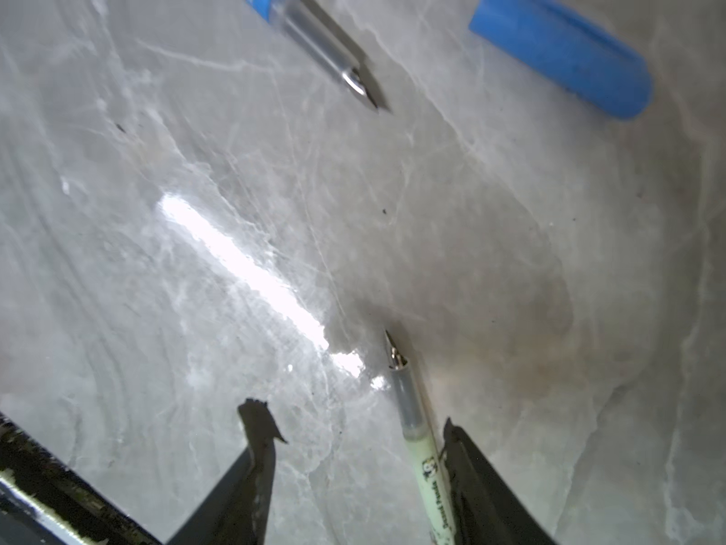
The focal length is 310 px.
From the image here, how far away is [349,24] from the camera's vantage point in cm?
10.5

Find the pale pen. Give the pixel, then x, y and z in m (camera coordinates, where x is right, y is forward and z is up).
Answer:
(422, 453), at (0.026, 0.135, -0.074)

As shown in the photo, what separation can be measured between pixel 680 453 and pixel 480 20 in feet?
0.563

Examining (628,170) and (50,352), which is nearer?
(628,170)

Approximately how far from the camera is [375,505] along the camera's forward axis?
14.8 cm

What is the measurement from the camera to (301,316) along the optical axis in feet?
0.428

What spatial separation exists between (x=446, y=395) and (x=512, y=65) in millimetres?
118

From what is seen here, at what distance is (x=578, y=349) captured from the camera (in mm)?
122

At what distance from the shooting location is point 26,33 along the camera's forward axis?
11.6 centimetres

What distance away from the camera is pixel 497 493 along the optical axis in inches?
2.68

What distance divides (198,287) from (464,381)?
0.394ft

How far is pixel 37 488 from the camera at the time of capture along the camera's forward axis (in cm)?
17.6

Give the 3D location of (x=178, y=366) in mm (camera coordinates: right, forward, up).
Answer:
(-87, 142, -41)

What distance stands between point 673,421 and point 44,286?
277 mm

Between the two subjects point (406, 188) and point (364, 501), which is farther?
point (364, 501)

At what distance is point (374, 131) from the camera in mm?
111

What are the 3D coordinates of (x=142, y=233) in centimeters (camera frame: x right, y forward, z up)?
(-9.5, 12.9, 1.6)

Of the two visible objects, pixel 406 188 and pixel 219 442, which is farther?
pixel 219 442
